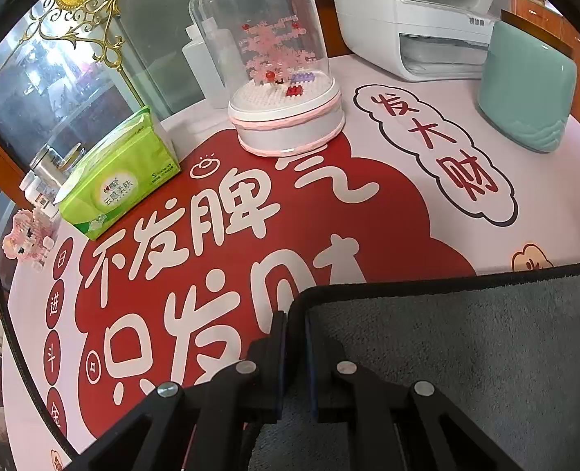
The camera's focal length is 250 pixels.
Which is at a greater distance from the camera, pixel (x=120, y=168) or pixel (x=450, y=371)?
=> pixel (x=120, y=168)
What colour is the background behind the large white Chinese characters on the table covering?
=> Dark red
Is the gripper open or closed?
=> The gripper is closed, with its two finger tips together.
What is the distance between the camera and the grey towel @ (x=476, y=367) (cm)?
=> 8.6
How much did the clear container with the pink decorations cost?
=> The photo can't tell us what the container cost.
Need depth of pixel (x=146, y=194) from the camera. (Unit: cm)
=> 23.0
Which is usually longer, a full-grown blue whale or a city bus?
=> A full-grown blue whale is usually longer than a city bus.
